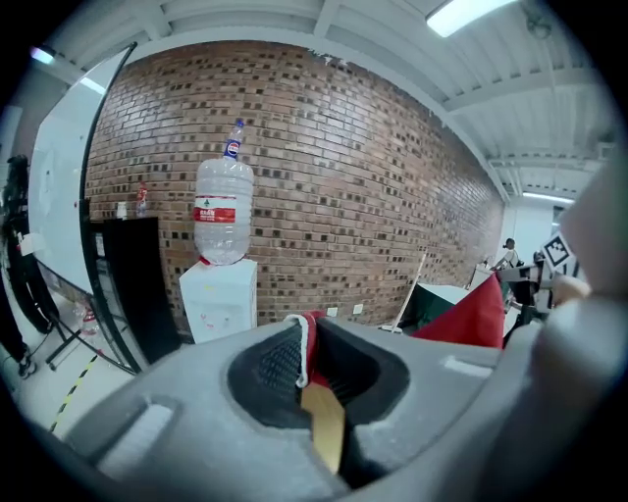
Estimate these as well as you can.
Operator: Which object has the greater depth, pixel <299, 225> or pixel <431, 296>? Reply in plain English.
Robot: My answer is pixel <431, 296>.
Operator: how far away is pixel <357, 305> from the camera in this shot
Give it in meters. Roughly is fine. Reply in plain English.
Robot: Around 1.2 metres.
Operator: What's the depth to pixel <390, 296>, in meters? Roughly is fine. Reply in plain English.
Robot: Roughly 1.3 metres.
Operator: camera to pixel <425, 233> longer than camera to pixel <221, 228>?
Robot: Yep.
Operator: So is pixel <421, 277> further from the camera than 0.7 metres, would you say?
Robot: Yep.
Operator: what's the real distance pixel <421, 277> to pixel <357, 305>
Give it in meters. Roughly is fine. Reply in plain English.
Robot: Estimated: 0.8 metres.
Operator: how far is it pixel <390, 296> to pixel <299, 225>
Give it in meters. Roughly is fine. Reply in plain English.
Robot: About 1.1 metres, straight-line.
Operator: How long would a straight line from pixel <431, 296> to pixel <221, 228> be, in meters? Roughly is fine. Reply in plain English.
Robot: approx 1.6 metres
